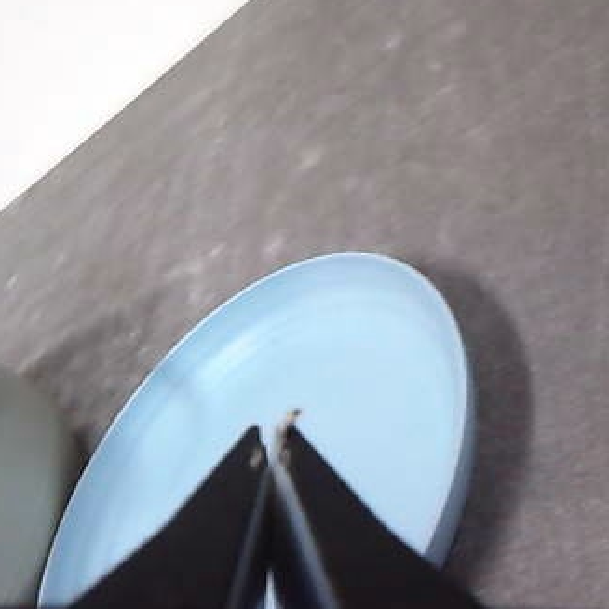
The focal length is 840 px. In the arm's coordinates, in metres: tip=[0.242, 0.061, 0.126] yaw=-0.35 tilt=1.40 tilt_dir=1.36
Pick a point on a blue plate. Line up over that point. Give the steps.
Blue plate: at (313, 403)
Where the gripper would land: below the image
Offset right in the image ≈ -0.065 m
Offset up in the image ≈ 0.150 m
Image right, in the arm's axes = (cos(yaw), sin(yaw)) = (cos(-0.35), sin(-0.35)) = (0.939, -0.343)
Image up, in the arm's axes = (-sin(yaw), cos(yaw)) = (0.343, 0.939)
Move = offset right · image right + offset up · image up = -0.065 · (0.939, -0.343) + 0.150 · (0.343, 0.939) = (-0.010, 0.163) m
New position = tip + move = (0.242, 0.061) + (-0.010, 0.163) = (0.232, 0.224) m
Length of the move = √((-0.010)² + 0.163²) = 0.163 m
Lined up before the move (within 0.02 m)? 0.163 ≥ 0.02, so no
